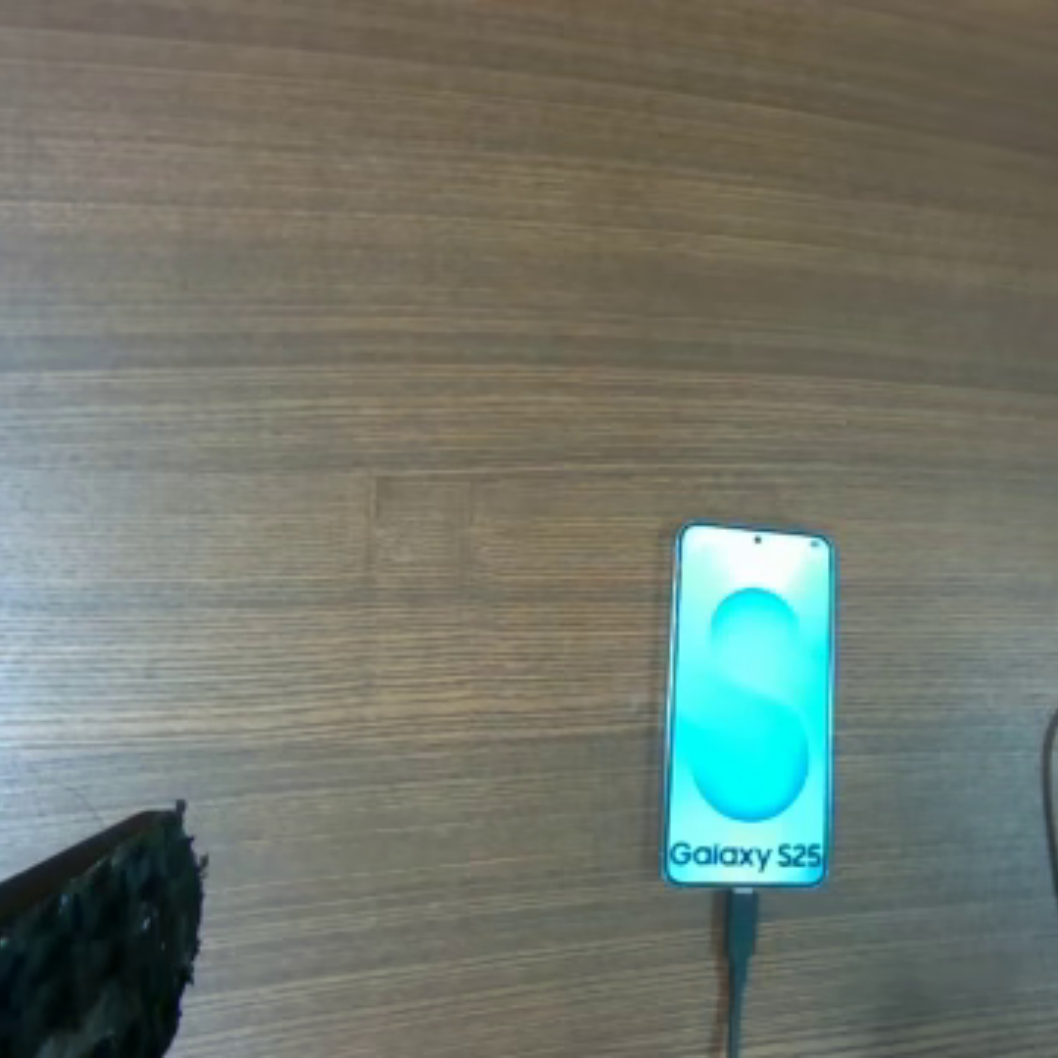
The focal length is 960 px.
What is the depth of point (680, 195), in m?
0.437
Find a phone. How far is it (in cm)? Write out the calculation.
Position in the image: (753, 586)
Endpoints: (746, 886), (751, 528)
Size in the image = √((751 - 746)² + (886 - 528)²) = 358 px
Real size ≈ 14.6 cm
Distance from the camera = focal length × real size / size in the image = 960 × 14.6 / 358 = 39.2 cm
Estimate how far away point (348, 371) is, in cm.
38.3
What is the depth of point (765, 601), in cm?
40.3
